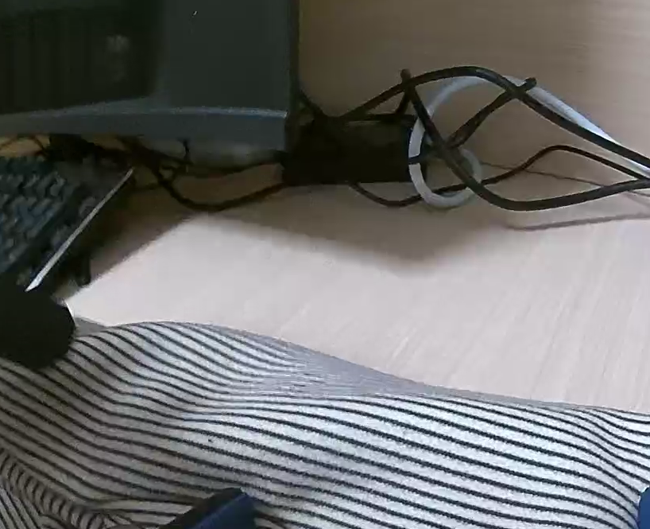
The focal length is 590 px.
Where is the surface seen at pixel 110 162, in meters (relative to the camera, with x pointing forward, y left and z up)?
(0.414, 0.158, 0.076)

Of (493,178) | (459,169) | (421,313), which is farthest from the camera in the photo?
(493,178)

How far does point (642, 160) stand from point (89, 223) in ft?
1.127

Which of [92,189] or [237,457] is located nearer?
[237,457]

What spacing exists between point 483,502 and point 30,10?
0.402 metres

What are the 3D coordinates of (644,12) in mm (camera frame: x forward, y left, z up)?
(320, -193, 170)

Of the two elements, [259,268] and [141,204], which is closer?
[259,268]

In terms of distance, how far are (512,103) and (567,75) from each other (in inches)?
1.83

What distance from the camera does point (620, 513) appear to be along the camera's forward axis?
0.115 meters

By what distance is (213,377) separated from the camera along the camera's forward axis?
15.8 cm

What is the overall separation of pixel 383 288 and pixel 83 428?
0.611ft

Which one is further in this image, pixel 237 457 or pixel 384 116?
pixel 384 116

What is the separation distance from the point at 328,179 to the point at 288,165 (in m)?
0.034

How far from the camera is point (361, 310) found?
0.296m

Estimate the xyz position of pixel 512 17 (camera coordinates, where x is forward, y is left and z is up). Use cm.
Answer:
(37.5, -12.0, 17.5)

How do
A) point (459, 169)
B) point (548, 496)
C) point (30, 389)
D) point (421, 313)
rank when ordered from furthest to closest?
1. point (459, 169)
2. point (421, 313)
3. point (30, 389)
4. point (548, 496)

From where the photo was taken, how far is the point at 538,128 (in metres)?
0.401

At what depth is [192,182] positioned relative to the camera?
0.472 m

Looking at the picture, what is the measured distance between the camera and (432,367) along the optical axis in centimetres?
25.1

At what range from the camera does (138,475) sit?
0.506 ft

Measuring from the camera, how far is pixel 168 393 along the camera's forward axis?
161 mm

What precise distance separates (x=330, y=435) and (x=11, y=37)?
0.392 metres

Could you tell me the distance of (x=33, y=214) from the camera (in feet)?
1.191
